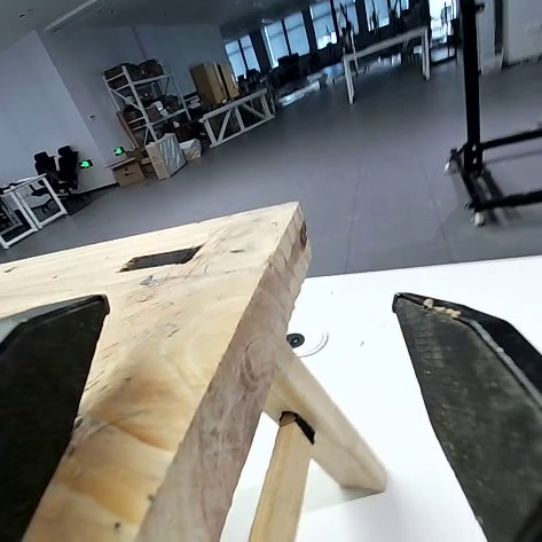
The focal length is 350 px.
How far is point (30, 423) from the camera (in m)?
0.06
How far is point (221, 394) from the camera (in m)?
0.09
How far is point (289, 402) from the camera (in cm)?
17.0
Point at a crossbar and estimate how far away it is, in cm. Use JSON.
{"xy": [282, 479], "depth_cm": 15.9}
